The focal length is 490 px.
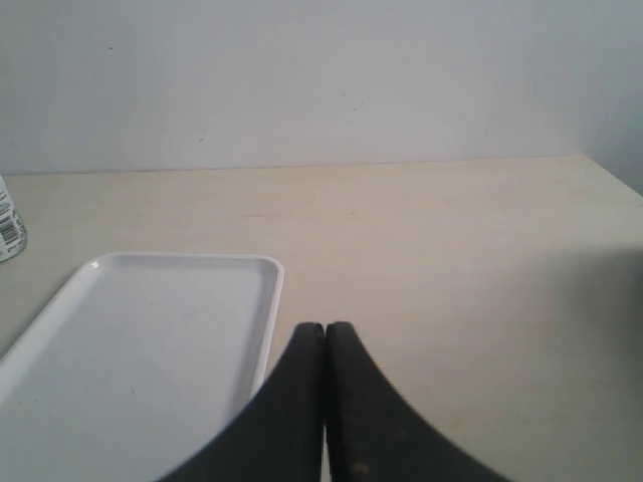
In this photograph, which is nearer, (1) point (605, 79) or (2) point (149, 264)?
(2) point (149, 264)

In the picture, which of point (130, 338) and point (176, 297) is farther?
point (176, 297)

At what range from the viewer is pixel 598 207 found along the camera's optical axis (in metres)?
0.580

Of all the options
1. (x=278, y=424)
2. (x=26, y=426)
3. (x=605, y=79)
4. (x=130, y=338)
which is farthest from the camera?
(x=605, y=79)

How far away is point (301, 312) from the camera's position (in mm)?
423

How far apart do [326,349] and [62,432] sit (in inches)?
11.78

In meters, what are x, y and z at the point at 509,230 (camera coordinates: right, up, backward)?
(0.205, -0.009, -0.537)

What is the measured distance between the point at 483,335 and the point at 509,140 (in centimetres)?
37.7

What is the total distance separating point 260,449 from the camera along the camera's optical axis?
0.068 meters

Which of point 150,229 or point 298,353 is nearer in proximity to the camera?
point 298,353

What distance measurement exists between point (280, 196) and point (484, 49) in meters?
0.309

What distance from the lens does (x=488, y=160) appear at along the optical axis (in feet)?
2.307

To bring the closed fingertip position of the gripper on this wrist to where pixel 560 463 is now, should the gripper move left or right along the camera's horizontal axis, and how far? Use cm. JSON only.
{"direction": "right", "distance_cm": 14.3}

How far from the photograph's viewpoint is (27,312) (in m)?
0.429

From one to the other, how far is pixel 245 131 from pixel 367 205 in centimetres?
19.8

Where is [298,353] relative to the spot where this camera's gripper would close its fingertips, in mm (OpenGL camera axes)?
(-6, 8, 22)

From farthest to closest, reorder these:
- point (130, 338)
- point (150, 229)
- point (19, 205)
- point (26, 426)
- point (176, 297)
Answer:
point (19, 205)
point (150, 229)
point (176, 297)
point (130, 338)
point (26, 426)

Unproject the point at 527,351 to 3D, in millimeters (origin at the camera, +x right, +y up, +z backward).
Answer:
(159, -99, -382)

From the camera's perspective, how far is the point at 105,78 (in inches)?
24.17

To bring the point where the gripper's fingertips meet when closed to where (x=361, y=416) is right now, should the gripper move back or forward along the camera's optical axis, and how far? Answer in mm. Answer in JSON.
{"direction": "back", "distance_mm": 43}

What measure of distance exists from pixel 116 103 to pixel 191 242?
9.30 inches

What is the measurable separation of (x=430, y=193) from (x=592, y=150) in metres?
0.266

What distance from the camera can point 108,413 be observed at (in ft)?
1.099

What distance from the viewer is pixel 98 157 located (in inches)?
26.47

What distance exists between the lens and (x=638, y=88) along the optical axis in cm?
65.1

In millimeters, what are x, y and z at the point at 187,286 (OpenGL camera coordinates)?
(-121, -59, -454)

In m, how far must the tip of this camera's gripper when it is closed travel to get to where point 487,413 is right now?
0.258
